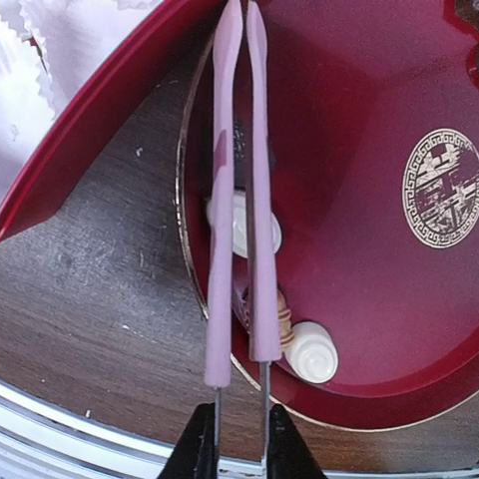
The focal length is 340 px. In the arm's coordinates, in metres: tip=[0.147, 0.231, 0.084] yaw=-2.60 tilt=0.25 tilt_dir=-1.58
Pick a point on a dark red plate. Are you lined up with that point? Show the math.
Dark red plate: pixel (411, 182)
Spot straight below the gripper: (219, 316)
Gap right in the image ≈ 0.105 m
Gap up in the image ≈ 0.066 m
Image right, in the arm's axes = (cos(yaw), sin(yaw)) = (cos(-2.60), sin(-2.60)) = (-0.857, -0.516)
Image up, in the arm's axes = (-sin(yaw), cos(yaw)) = (0.516, -0.857)
Move = gap right · image right + gap up · image up = 0.105 · (-0.857, -0.516) + 0.066 · (0.516, -0.857) = (-0.056, -0.111) m
New position = tip + move = (0.147, 0.231) + (-0.056, -0.111) = (0.091, 0.120) m
Distance to move = √((-0.056)² + (-0.111)²) = 0.124 m
Lined up (within 0.02 m)? 0.124 ≥ 0.02, so no
